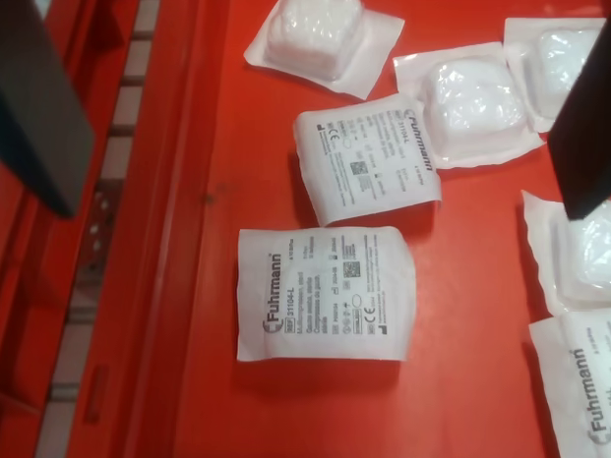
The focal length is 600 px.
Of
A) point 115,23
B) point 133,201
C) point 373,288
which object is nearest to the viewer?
point 133,201

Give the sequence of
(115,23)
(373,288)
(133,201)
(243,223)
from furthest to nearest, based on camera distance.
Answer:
(115,23) → (243,223) → (373,288) → (133,201)

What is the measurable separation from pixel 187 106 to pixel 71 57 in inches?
2.61

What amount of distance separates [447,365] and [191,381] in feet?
0.415

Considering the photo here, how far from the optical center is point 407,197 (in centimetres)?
31.1

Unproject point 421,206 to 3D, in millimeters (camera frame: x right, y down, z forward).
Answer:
(66, -13, 339)

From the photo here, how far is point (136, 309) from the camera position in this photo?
0.238 m

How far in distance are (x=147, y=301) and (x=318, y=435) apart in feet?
0.347

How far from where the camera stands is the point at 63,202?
99 mm

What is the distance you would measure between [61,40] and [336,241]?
17.0 cm

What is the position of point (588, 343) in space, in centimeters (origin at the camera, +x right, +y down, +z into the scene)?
(13.0, 5.3, 27.9)

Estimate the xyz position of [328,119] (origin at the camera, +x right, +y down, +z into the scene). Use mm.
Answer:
(13, -61, 333)

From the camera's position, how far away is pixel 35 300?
0.276 m

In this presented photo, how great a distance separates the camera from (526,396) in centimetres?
29.1

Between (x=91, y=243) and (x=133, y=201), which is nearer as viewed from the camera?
(x=133, y=201)

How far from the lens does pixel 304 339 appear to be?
27.9 centimetres

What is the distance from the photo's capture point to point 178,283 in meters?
0.287

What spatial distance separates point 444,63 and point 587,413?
19.9 cm

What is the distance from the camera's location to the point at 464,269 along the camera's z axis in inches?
12.65

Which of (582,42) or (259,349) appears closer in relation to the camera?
(259,349)

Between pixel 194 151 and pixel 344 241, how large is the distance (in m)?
0.092

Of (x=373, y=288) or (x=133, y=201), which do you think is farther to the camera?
(x=373, y=288)

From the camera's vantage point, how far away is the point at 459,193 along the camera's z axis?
343 mm
